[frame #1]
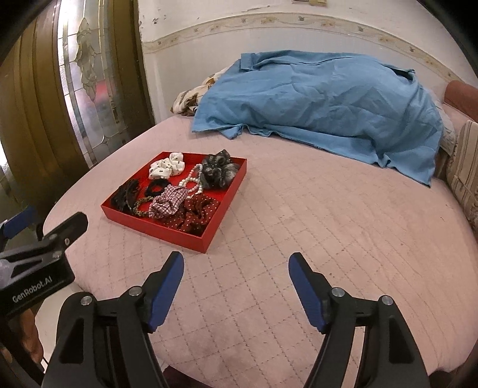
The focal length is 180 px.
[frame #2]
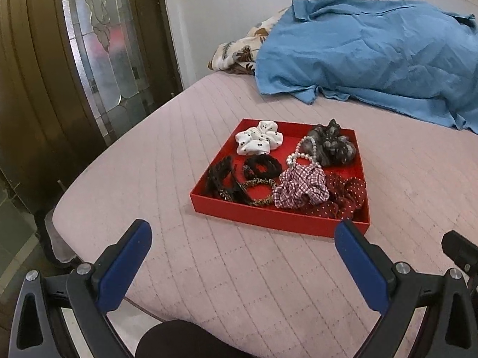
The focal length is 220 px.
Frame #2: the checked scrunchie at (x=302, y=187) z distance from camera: 250 mm
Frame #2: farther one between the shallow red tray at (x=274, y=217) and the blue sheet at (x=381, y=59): the blue sheet
